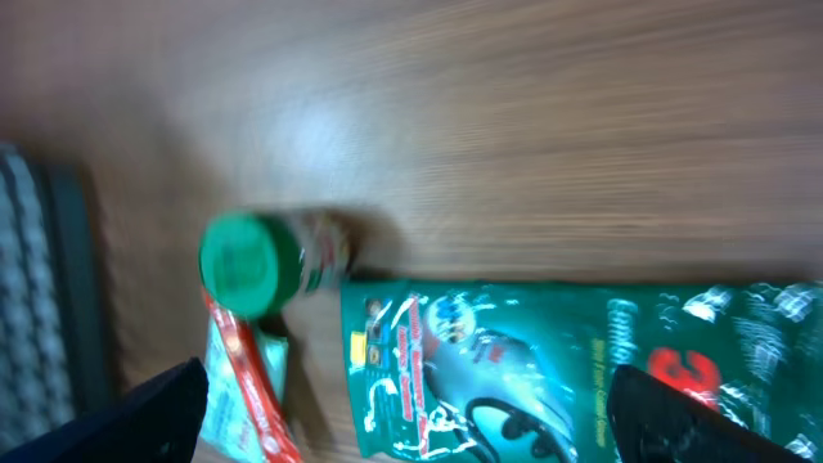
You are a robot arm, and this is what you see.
- what's the in-plane offset to the red stick packet at 266,413 from the tool tip's line
[mm] Answer in JSON. Count left and down as positive.
- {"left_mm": 111, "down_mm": 193}
- Give the straight-line distance between the green-lidded jar and the tool tip. [mm] Answer in JSON.
- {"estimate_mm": 166}
- Report the depth value at the mint wipes packet at 484,360. [mm] Answer in JSON.
- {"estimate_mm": 269}
